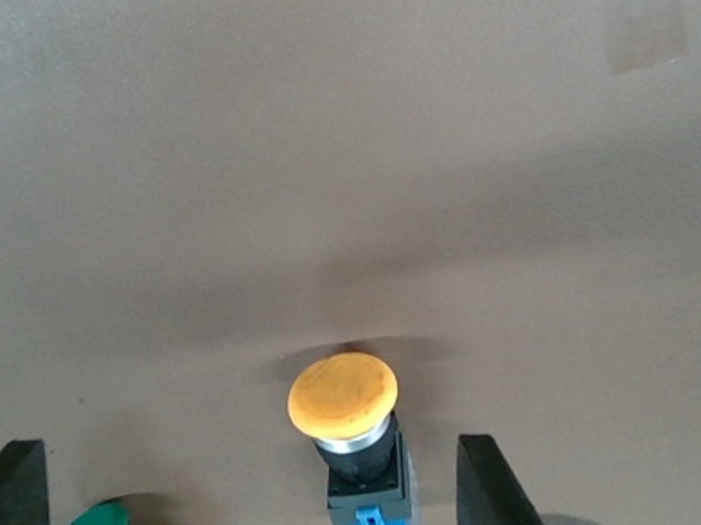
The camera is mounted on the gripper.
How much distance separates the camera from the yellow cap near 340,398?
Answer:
Around 24.0 centimetres.
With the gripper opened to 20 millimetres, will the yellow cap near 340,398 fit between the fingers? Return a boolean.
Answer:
false
